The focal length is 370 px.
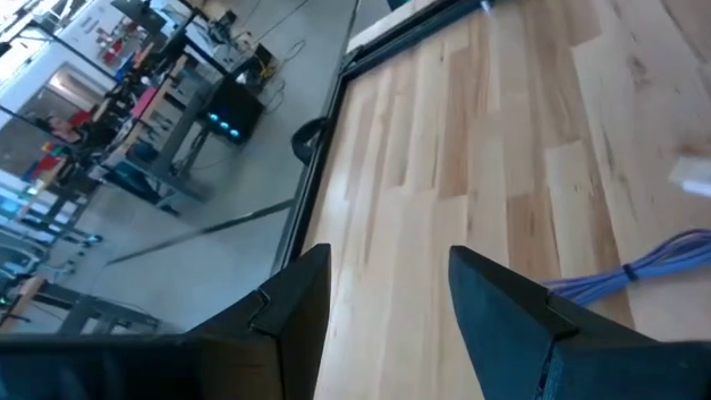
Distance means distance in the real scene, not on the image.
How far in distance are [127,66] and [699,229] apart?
4189 millimetres

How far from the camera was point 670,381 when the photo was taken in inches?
1.55

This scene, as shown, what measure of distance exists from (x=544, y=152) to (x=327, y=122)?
449 mm

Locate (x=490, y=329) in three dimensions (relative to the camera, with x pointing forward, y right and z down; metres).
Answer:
(0.080, 0.030, 0.028)

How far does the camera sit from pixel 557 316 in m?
0.064

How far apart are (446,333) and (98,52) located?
4268 millimetres

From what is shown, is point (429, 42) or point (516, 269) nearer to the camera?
point (516, 269)

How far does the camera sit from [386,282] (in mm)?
441

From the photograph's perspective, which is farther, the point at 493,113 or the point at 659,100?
the point at 493,113

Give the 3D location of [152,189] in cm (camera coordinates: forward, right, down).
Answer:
(318.5, -175.7, -8.8)

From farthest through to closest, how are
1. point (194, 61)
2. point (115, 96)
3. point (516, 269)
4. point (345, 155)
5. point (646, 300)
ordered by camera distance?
point (194, 61), point (115, 96), point (345, 155), point (516, 269), point (646, 300)

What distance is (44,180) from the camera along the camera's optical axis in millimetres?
3278

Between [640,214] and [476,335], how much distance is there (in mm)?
306

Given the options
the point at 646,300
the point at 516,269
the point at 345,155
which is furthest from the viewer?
the point at 345,155

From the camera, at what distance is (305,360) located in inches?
3.01

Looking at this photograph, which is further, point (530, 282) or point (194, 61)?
point (194, 61)

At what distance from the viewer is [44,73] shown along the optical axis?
128.66 inches

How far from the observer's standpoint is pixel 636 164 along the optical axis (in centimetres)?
33.0

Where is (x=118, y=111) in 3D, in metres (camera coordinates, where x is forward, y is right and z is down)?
(3.209, -2.068, -0.771)

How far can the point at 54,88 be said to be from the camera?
10.843 feet

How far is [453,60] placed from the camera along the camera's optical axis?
61.6cm

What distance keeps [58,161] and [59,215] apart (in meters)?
0.575

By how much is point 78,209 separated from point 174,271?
1.655 m
